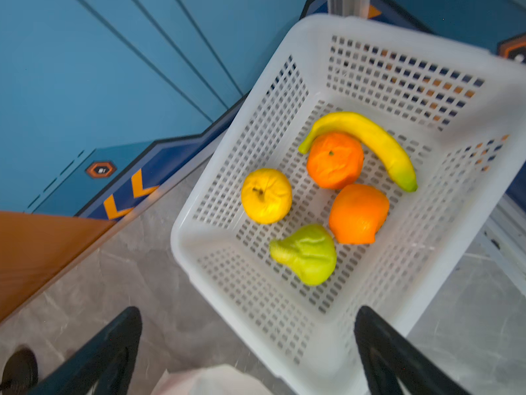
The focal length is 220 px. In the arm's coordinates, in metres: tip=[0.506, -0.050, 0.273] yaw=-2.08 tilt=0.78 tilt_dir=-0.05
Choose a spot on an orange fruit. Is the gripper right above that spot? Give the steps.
Orange fruit: at (358, 212)
Going straight down, the gripper lands at: (307, 269)
Gap right in the picture ≈ 0.061 m
Gap up in the picture ≈ 0.059 m
Picture right, in the arm's axes = (cos(yaw), sin(yaw)) = (cos(-2.08), sin(-2.08)) = (-0.487, -0.873)
Picture up, in the arm's axes = (-sin(yaw), cos(yaw)) = (0.873, -0.487)
Move = gap right * picture right + gap up * picture up = 0.061 * (-0.487, -0.873) + 0.059 * (0.873, -0.487) = (0.022, -0.082) m
Target = tip + move = (0.506, -0.050) + (0.022, -0.082) = (0.528, -0.132) m
Distance to move = sqrt(0.022^2 + (-0.082)^2) = 0.085 m
Lined up (within 0.02 m)? 0.085 >= 0.02, so no
